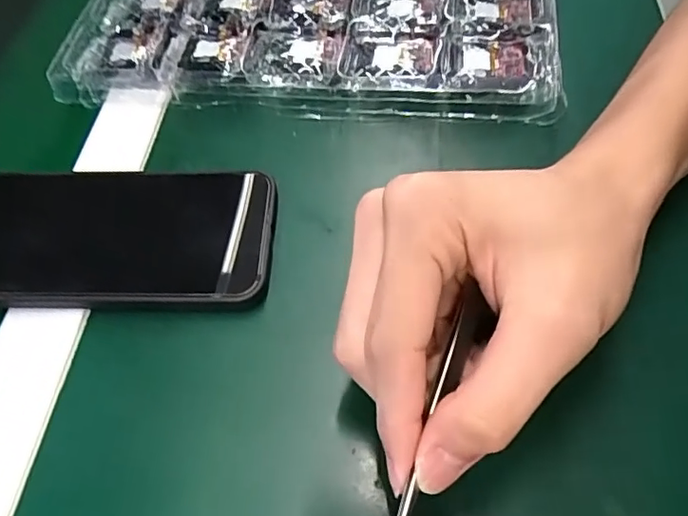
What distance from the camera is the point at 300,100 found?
31.1 centimetres

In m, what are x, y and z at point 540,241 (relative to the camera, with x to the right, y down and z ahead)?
(0.062, -0.005, 0.177)

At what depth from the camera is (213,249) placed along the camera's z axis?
25.8cm

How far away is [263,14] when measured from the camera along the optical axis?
338 mm

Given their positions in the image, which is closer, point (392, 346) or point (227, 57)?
point (392, 346)

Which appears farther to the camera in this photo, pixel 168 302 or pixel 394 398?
pixel 168 302

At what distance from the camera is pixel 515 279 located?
17.3 centimetres

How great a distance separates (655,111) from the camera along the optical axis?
228mm

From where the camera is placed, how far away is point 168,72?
1.056ft

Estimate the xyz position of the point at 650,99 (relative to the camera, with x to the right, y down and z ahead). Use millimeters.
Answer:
(125, -65, 234)

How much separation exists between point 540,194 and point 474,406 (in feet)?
0.254

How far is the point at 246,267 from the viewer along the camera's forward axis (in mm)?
260

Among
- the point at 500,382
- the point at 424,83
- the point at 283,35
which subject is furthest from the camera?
the point at 283,35

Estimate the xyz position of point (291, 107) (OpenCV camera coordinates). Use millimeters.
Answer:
(-30, -84, 314)

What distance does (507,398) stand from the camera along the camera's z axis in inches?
6.31

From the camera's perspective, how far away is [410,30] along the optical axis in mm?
328

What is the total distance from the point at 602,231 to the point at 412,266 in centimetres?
6.5

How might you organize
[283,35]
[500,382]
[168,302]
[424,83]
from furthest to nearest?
[283,35]
[424,83]
[168,302]
[500,382]

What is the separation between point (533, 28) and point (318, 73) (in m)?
0.122

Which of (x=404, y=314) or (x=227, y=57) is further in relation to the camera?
(x=227, y=57)

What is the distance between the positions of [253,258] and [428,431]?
0.129 m

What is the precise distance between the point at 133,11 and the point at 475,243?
304 millimetres

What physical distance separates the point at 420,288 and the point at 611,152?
102 mm
